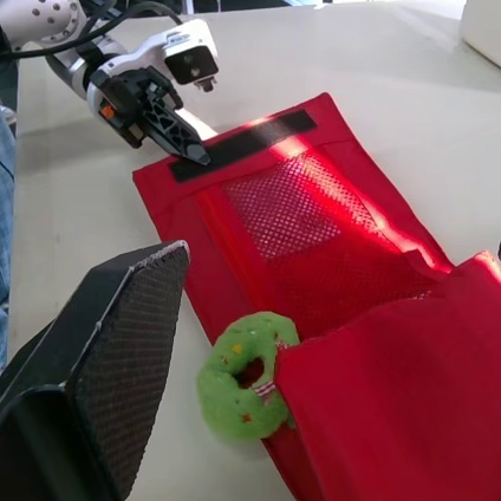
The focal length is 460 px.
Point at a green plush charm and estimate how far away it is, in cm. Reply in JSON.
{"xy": [238, 412], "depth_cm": 23.4}
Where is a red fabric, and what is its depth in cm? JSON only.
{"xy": [298, 231], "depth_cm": 33.2}
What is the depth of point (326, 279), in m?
0.31
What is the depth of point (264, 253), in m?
0.32
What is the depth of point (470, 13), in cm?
63.1
